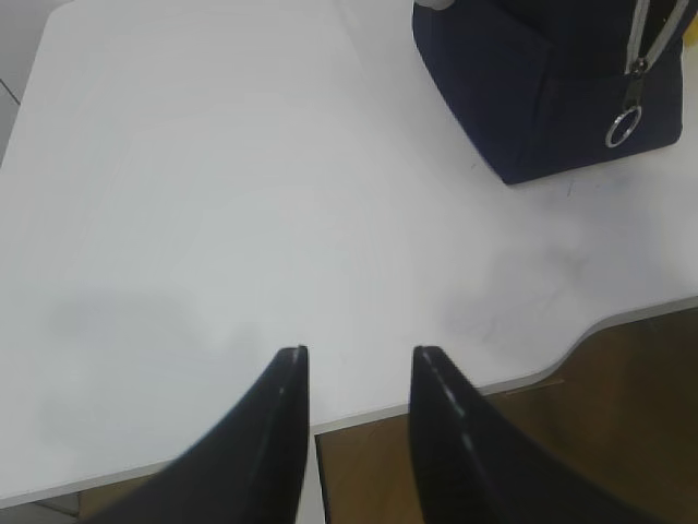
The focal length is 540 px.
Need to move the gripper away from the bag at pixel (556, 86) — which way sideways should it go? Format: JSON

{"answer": "left"}

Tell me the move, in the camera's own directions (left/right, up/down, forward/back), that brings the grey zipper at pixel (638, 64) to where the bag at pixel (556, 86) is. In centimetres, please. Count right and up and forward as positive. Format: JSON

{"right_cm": -4.7, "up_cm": -1.2, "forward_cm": 0.4}

